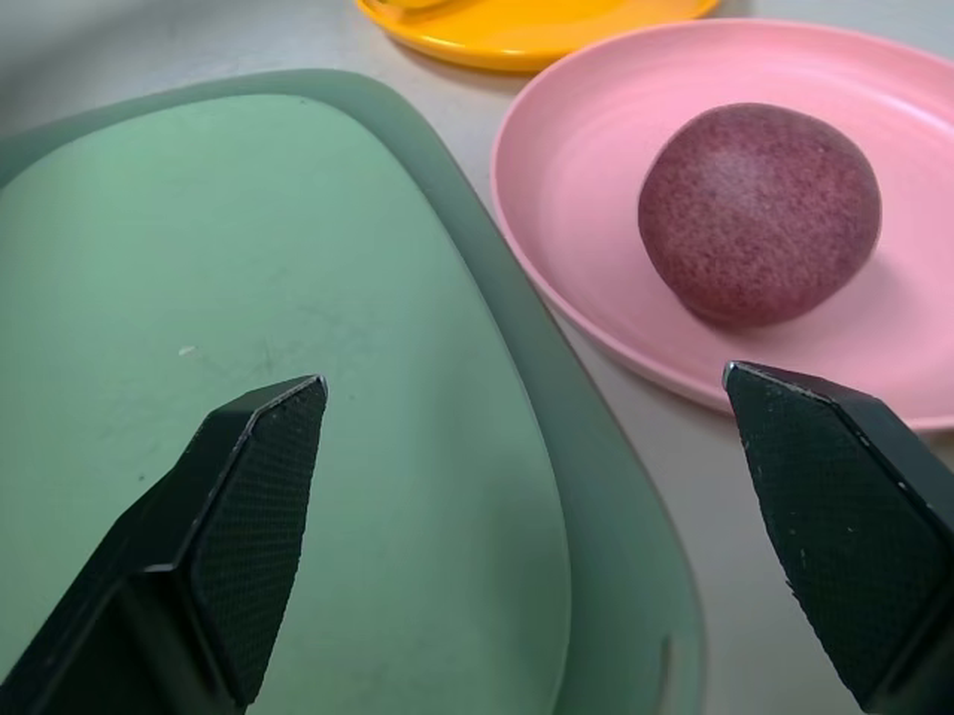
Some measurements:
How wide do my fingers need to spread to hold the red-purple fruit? 58 mm
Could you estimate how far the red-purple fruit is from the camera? 147 mm
